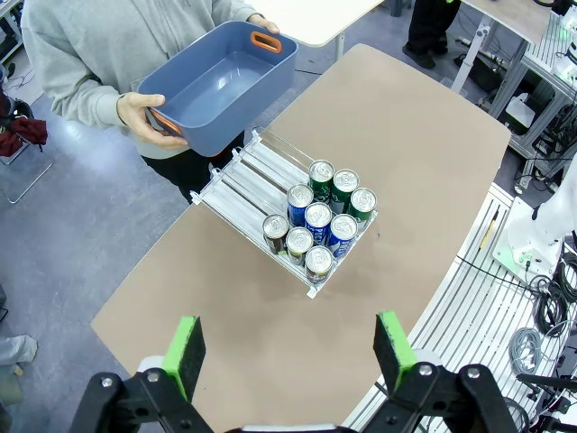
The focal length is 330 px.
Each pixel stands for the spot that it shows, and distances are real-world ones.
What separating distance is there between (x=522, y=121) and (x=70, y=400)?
318.5cm

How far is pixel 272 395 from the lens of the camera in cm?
61.5

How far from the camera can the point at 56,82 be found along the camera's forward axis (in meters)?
0.499

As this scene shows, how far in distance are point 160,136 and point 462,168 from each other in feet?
2.457

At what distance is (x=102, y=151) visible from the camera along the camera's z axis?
1954mm

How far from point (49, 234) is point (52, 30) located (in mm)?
1789

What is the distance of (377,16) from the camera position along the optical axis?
2.395 metres

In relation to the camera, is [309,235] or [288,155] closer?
[309,235]

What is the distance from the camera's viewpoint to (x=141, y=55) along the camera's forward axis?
1.843 feet

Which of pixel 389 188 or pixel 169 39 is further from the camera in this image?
pixel 389 188

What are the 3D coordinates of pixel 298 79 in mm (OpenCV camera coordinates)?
(59, -980, 2147)

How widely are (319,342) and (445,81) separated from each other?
215.8 centimetres

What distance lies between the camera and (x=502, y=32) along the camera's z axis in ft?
7.812

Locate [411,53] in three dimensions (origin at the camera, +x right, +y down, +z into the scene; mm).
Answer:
(923, -1260, 2137)

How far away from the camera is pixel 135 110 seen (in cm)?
49.8

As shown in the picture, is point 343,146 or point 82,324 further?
point 82,324

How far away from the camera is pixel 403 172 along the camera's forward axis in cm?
79.4

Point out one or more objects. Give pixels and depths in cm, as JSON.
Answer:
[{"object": "cans", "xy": [317, 219], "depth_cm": 60.5}, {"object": "bin", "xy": [216, 85], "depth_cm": 64.7}, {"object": "dispenser", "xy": [244, 177], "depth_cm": 80.0}]
